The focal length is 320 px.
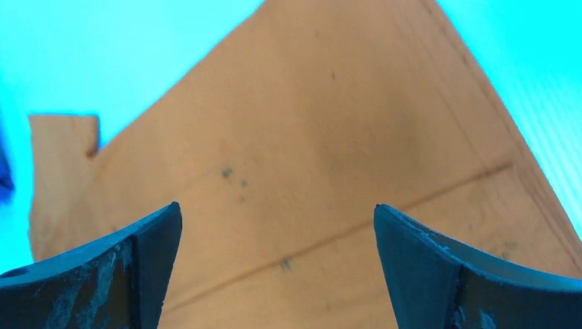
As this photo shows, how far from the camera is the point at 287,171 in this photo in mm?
274

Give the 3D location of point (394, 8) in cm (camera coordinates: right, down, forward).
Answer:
(7.4, -11.1, 22.9)

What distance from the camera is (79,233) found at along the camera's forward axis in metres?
0.42

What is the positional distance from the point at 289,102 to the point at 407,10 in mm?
109

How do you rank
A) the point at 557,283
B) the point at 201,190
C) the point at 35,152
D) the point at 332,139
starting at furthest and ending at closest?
the point at 35,152
the point at 201,190
the point at 332,139
the point at 557,283

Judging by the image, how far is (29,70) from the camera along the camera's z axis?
0.46 meters

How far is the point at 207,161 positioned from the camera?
312mm

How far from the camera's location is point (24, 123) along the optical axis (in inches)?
18.46

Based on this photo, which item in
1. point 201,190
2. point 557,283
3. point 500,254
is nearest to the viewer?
point 557,283

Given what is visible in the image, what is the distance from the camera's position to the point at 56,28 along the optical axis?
16.56 inches

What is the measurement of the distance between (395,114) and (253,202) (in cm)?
14.2

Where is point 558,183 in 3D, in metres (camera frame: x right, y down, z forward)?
(0.160, 0.011, 0.193)

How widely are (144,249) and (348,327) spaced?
203 millimetres

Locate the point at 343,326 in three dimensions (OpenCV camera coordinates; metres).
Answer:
(0.042, 0.131, 0.258)

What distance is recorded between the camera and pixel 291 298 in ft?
0.91

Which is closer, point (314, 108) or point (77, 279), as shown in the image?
point (77, 279)

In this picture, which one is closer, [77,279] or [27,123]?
[77,279]

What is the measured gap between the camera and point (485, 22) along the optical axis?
8.08 inches

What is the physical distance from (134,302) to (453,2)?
0.805ft

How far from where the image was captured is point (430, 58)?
8.68 inches

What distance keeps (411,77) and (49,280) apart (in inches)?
8.94

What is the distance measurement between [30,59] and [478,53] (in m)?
0.56

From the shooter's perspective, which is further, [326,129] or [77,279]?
[326,129]
